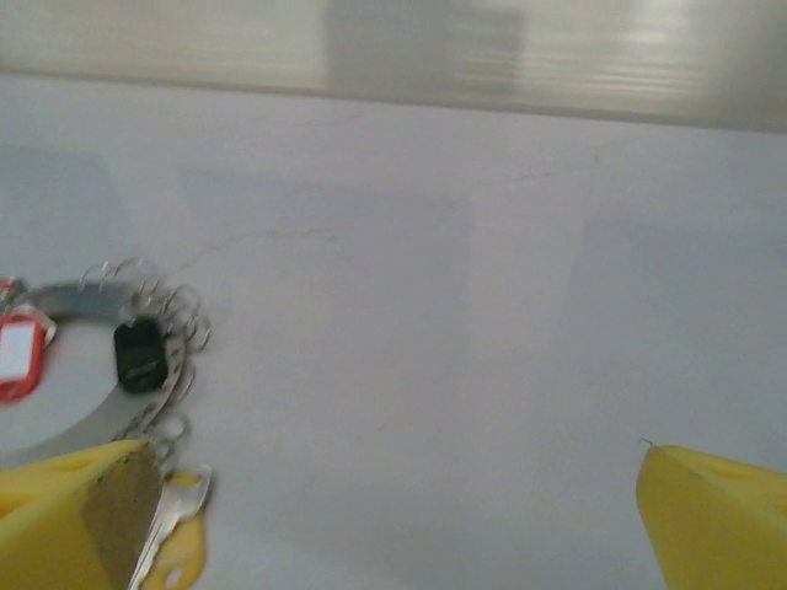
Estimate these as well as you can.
Suppose someone exchanges the positions of the black tag at (x=138, y=357) and the red tag at (x=17, y=350); where would the black tag at (x=138, y=357) sit relative to the red tag at (x=17, y=350) in the photo, left or right? -> left
In the camera image, is it false that the red tag at (x=17, y=350) isn't on the black tag at (x=138, y=357)'s right? -> no
